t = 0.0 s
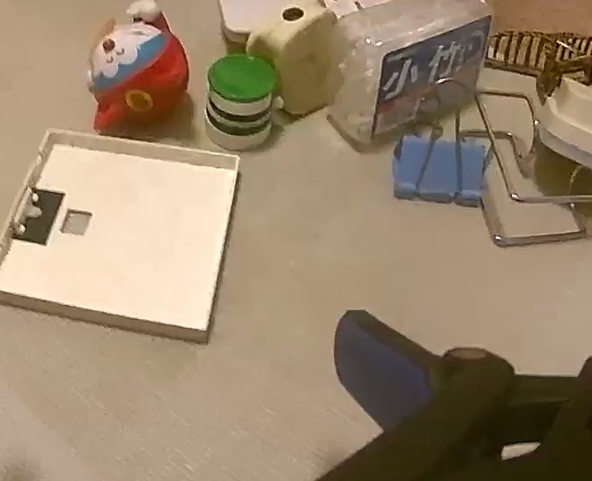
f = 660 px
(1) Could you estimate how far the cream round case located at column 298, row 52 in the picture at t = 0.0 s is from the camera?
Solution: about 28.1 cm
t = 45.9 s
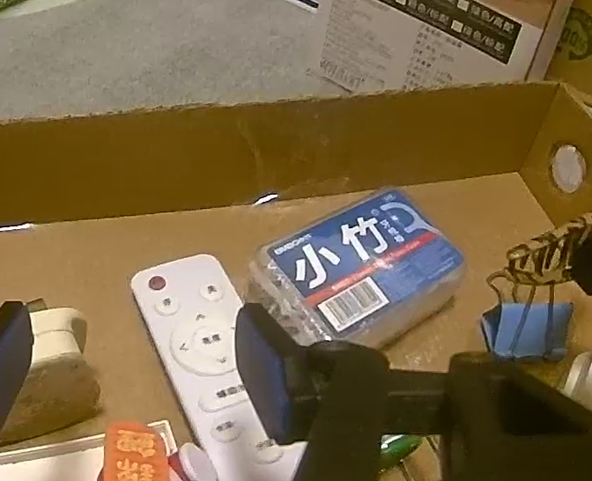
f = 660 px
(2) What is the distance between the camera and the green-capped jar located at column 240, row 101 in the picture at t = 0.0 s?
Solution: about 27.2 cm
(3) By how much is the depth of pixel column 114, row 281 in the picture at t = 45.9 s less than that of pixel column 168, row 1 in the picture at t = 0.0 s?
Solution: 8.7 cm
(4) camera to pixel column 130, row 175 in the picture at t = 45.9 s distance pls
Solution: about 26.9 cm
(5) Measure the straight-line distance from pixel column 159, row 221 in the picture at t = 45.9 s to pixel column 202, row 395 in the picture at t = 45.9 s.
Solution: about 9.5 cm
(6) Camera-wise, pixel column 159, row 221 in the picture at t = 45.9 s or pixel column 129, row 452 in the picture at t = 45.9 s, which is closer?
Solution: pixel column 129, row 452 in the picture at t = 45.9 s
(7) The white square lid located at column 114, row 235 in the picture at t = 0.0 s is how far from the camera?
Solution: about 25.5 cm
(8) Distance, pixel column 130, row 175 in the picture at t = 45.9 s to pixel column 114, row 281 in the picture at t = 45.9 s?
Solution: about 4.5 cm
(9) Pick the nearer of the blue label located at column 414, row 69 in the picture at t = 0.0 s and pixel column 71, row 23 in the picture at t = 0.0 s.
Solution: the blue label located at column 414, row 69 in the picture at t = 0.0 s
